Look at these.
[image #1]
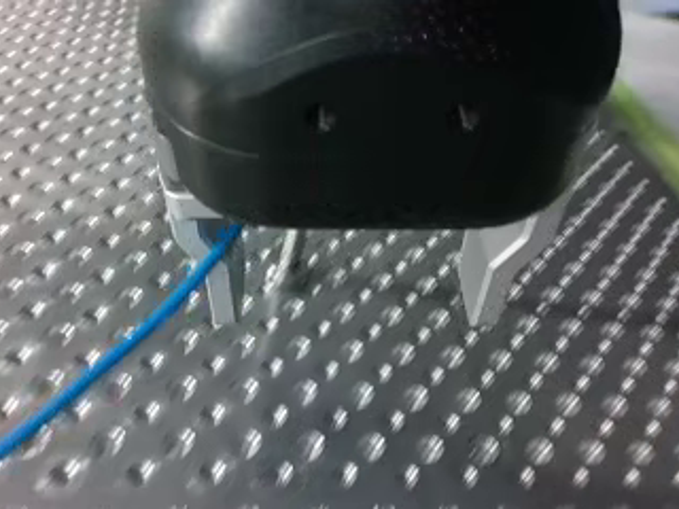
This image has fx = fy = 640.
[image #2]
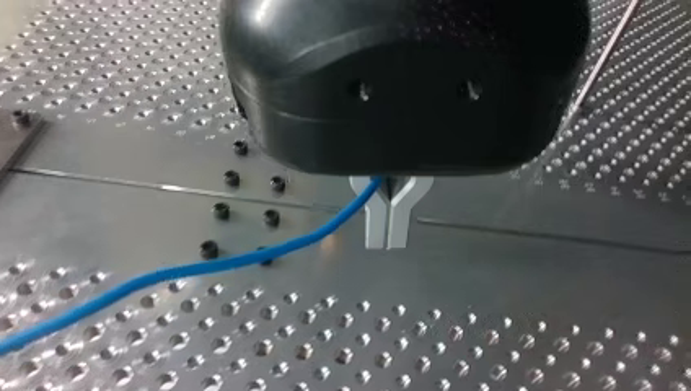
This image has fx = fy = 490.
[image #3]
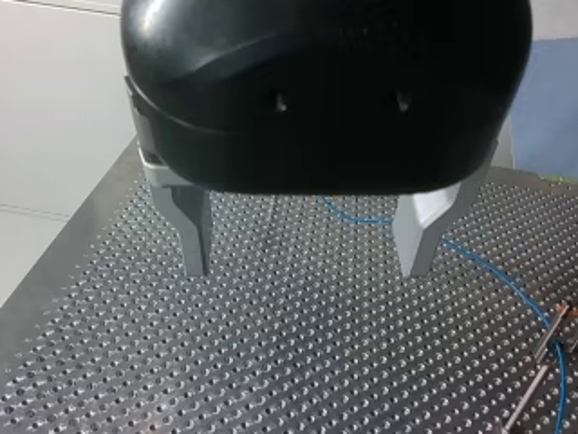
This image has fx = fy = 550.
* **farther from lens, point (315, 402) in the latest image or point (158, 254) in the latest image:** point (158, 254) in the latest image
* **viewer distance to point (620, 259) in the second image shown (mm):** 322
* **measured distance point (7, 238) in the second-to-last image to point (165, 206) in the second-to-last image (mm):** 82
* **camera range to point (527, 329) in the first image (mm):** 268
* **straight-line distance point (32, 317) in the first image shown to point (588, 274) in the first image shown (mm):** 241
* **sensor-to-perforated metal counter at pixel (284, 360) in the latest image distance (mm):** 568
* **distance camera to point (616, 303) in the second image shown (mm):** 296
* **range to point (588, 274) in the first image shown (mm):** 310
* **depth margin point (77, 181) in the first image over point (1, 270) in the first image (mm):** 50
